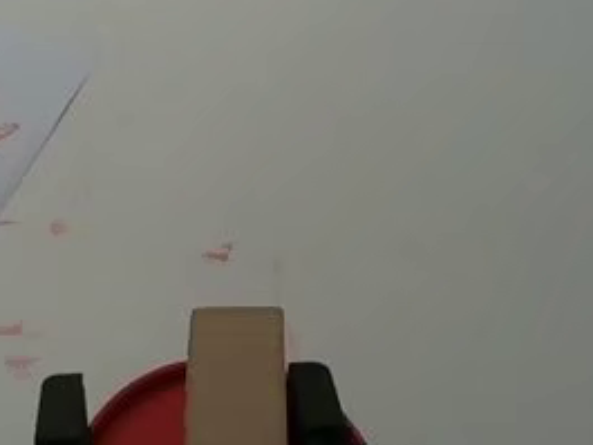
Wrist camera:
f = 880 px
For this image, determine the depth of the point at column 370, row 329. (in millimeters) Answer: Approximately 233 mm
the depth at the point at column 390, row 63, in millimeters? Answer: Approximately 307 mm
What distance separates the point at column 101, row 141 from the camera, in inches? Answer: Approximately 10.1 in
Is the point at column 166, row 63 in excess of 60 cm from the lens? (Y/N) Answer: N
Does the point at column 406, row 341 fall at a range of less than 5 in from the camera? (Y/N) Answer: N
